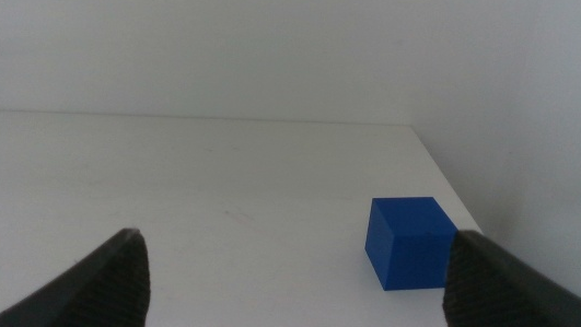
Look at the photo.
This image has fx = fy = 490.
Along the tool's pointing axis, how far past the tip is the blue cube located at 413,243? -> roughly 8.1 inches
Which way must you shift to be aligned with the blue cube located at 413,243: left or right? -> right
